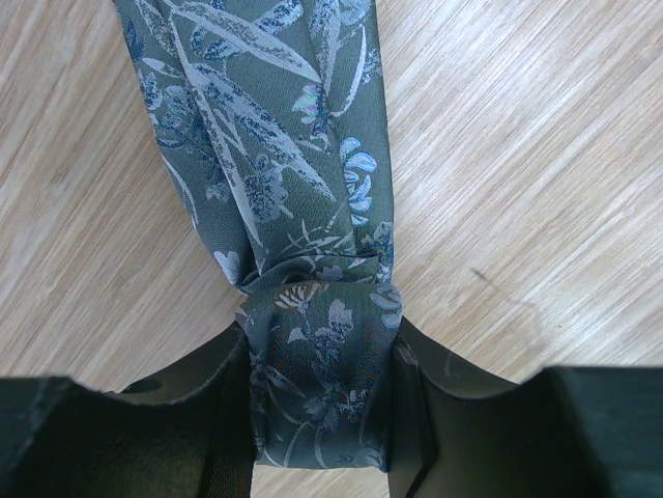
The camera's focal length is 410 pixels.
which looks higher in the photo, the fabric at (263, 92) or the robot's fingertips the fabric at (263, 92)
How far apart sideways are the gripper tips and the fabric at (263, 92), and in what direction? 16 millimeters left
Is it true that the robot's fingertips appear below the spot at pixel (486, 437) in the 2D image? no
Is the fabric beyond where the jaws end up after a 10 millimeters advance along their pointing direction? yes
